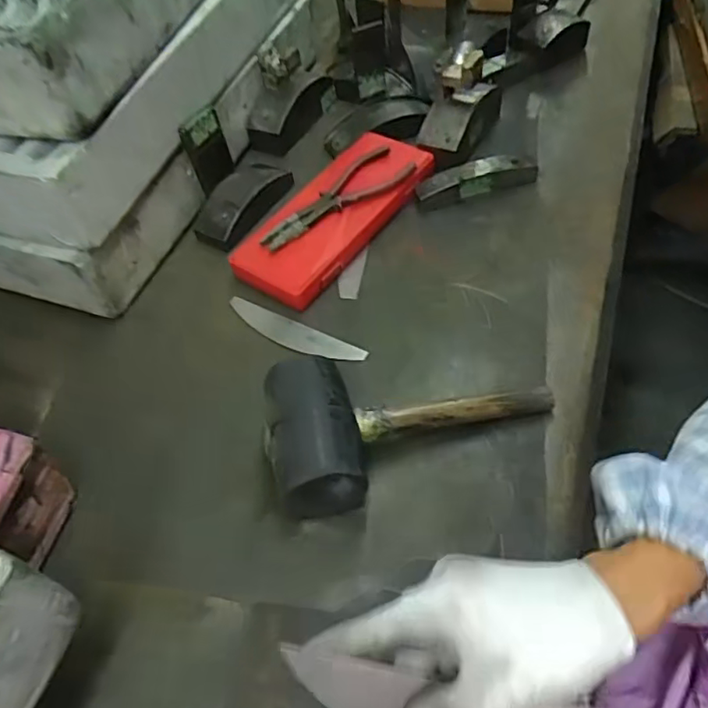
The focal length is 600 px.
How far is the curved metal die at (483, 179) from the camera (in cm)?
67.0
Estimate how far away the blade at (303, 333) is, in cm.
57.7
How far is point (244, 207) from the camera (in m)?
0.671
